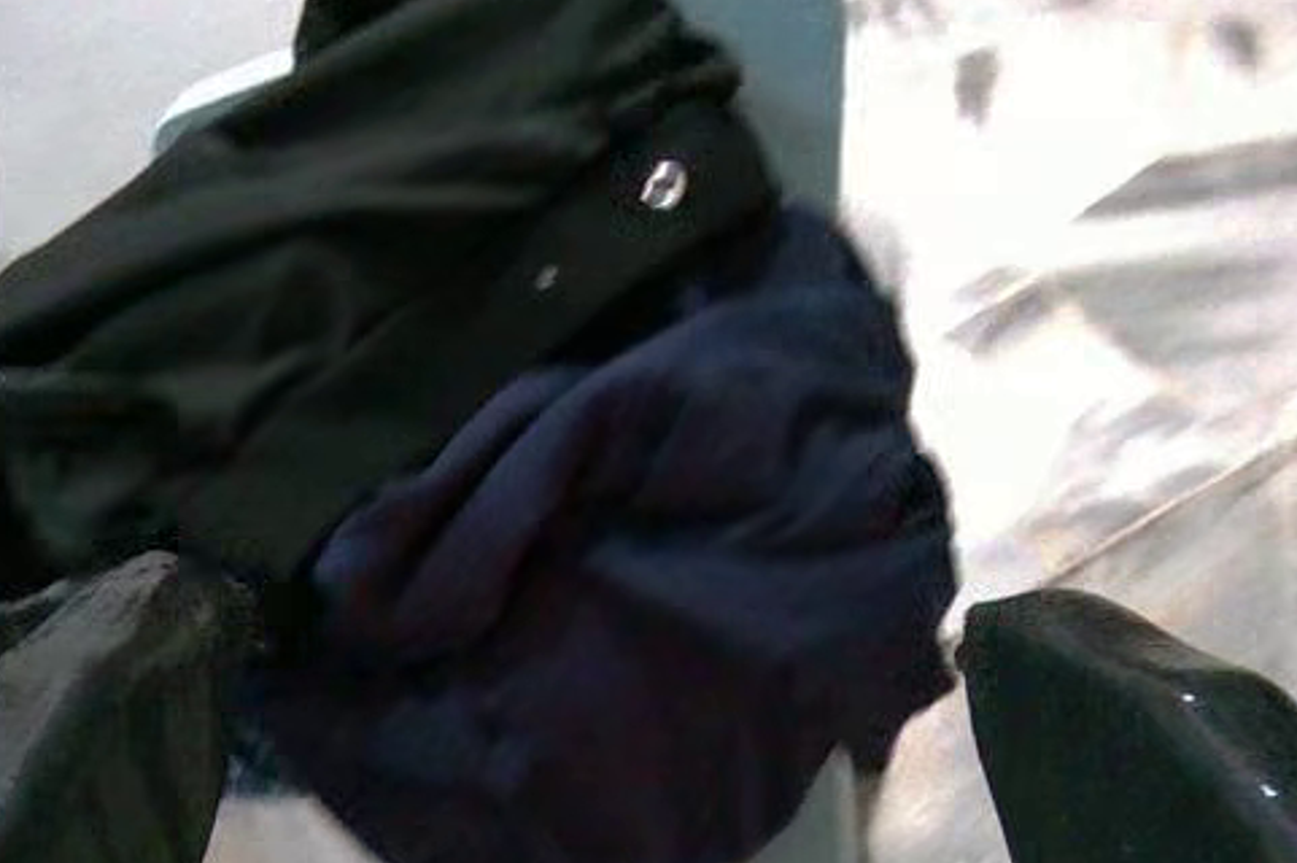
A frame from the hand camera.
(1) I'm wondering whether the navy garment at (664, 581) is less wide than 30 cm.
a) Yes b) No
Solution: a) Yes
